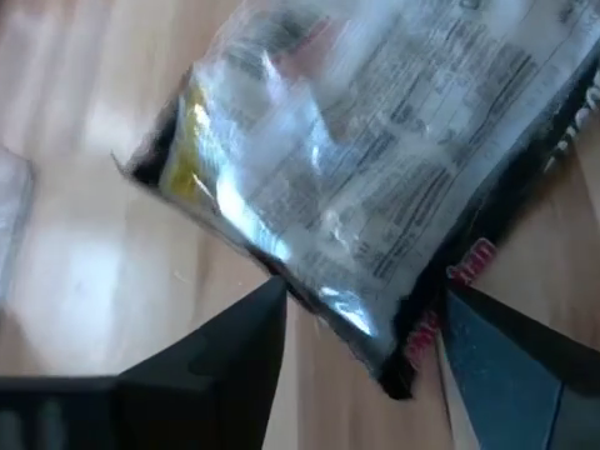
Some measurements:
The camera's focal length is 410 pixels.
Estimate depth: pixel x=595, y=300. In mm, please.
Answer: Close to 92 millimeters.
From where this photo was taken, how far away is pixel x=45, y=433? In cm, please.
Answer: Roughly 3.8 centimeters from the viewpoint.
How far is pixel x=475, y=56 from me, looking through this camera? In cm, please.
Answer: Maybe 10.1 centimeters.
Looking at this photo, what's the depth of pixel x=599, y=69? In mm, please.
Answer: Somewhere near 99 millimeters.
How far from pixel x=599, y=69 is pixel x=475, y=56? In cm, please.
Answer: About 3.3 centimeters apart.
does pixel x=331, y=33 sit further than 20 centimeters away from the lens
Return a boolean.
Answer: false
